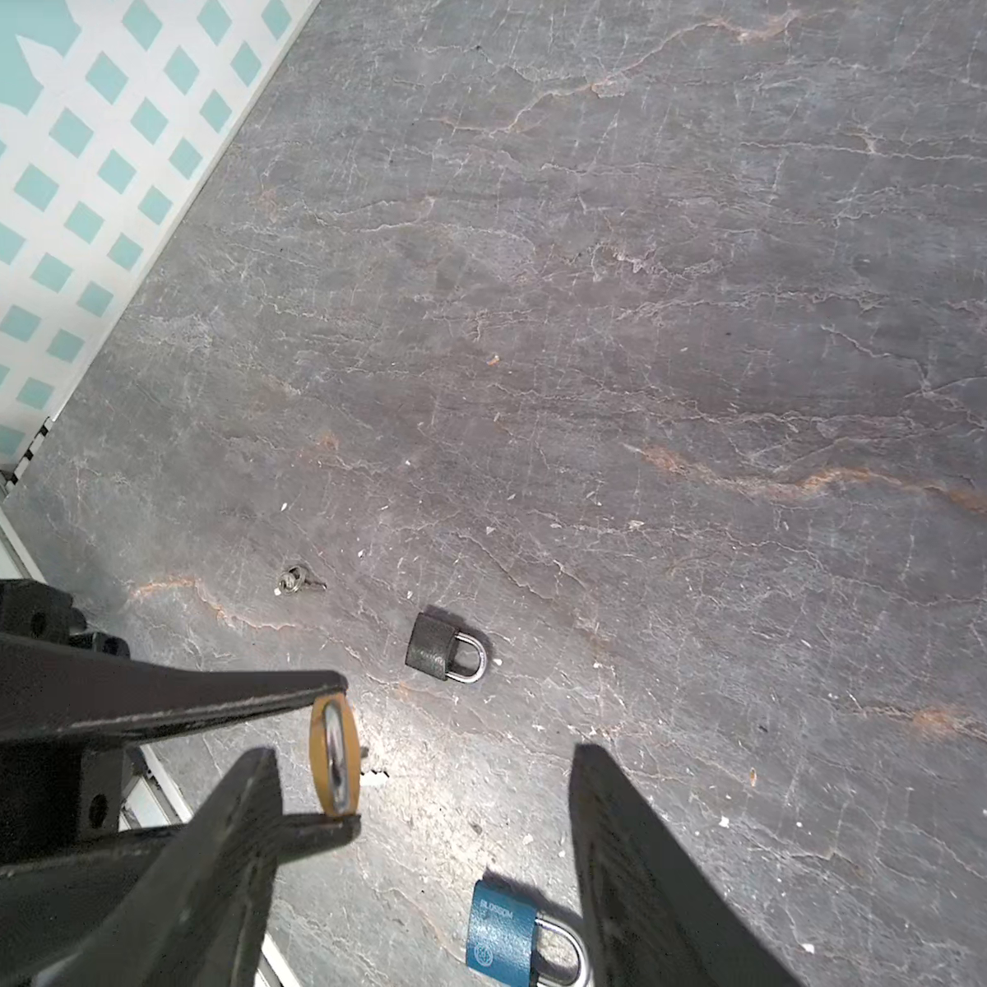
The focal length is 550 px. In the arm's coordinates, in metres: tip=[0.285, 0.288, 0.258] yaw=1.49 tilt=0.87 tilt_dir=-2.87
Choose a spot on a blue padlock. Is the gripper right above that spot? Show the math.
Blue padlock: pixel (501, 933)
Where the gripper would land: (589, 707)
Gap right in the picture: about -0.054 m
Gap up in the picture: about -0.103 m
Picture right, in the arm's axes = (cos(yaw), sin(yaw)) = (cos(1.49), sin(1.49)) = (0.081, 0.997)
Picture up, in the arm's axes = (-sin(yaw), cos(yaw)) = (-0.997, 0.081)
Move = gap right * picture right + gap up * picture up = -0.054 * (0.081, 0.997) + (-0.103) * (-0.997, 0.081) = (0.098, -0.062) m
Target = tip + move = (0.285, 0.288) + (0.098, -0.062) = (0.383, 0.226) m
Length of the move = sqrt(0.098^2 + (-0.062)^2) = 0.116 m
Lined up (within 0.02 m)? 0.116 >= 0.02, so no
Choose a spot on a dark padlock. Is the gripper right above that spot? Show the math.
Dark padlock: pixel (435, 635)
Where the gripper would land: (589, 707)
Gap right in the picture: about -0.087 m
Gap up in the picture: about 0.039 m
Picture right, in the arm's axes = (cos(yaw), sin(yaw)) = (cos(1.49), sin(1.49)) = (0.081, 0.997)
Picture up, in the arm's axes = (-sin(yaw), cos(yaw)) = (-0.997, 0.081)
Move = gap right * picture right + gap up * picture up = -0.087 * (0.081, 0.997) + 0.039 * (-0.997, 0.081) = (-0.046, -0.084) m
Target = tip + move = (0.285, 0.288) + (-0.046, -0.084) = (0.239, 0.204) m
Length of the move = sqrt((-0.046)^2 + (-0.084)^2) = 0.096 m
Lined up (within 0.02 m)? 0.096 >= 0.02, so no
